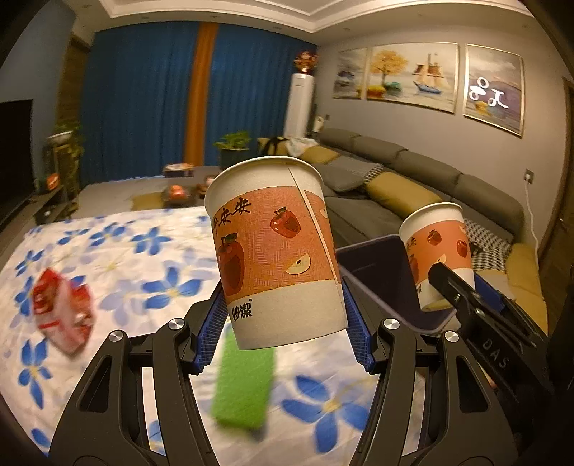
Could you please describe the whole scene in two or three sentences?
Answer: A black gripper reaches over a table covered with a white and blue floral cloth, with an orange and white cup between its fingers. A green item, a red item and a dark open container with another similar cup by it are also around the tabletop. Behind the table is a living room with a long grey sofa, framed pictures on the wall and blue curtains.
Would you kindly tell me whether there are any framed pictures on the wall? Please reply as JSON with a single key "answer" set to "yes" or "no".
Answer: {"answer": "yes"}
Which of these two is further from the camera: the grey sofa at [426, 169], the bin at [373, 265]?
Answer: The grey sofa.
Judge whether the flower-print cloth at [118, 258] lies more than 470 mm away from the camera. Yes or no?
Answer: No.
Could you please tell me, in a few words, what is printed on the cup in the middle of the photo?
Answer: Fruit pictures and dark characters
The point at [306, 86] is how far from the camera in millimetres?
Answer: 2750 mm.
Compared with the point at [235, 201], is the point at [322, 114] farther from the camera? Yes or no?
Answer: Yes.
